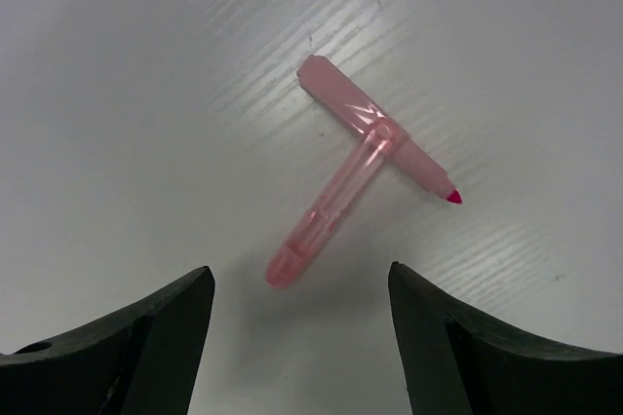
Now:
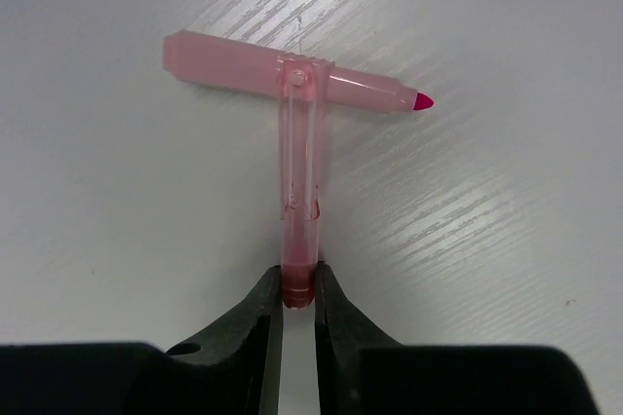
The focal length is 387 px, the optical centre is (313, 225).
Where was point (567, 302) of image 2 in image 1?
[556, 276]
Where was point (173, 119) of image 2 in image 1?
[211, 120]
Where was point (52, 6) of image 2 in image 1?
[127, 39]
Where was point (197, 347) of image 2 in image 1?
on the gripper
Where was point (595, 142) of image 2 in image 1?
[562, 129]
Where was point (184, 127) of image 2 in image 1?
[220, 126]
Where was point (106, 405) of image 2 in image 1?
on the gripper
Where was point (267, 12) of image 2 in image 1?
[285, 35]
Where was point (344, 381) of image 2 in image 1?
on the gripper
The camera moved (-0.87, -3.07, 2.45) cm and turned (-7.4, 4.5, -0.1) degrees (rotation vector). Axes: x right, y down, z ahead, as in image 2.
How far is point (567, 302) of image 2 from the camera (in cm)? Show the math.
Match in image 1: (556, 276)
Lens distortion: small
With the camera's turn undone = (556, 276) rotated by (7.4, -4.5, 0.1) degrees = (514, 225)
Shift in y = 225 - 302 = -77 px
Pixels from centre = 225 - 225 = 0 px
Depth = (focal length × move down - pixels from centre × move ahead) / shift = (387 × (-3.07) - 0 × 2.45) / (-77) = (-1188.09 - 0) / (-77) = -1188.09 / (-77) = 15.4 cm
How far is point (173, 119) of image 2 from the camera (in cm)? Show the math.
Match in image 1: (211, 120)
Lens distortion: small
With the camera's turn undone = (211, 120) rotated by (7.4, -4.5, 0.1) degrees = (172, 60)
Shift in y = 60 - 119 = -59 px
Pixels from centre = 60 - 225 = -165 px
Depth = (focal length × move down - pixels from centre × move ahead) / shift = (387 × (-3.07) - (-165) × 2.45) / (-59) = (-1188.09 - (-404.25)) / (-59) = -783.84 / (-59) = 13.3 cm
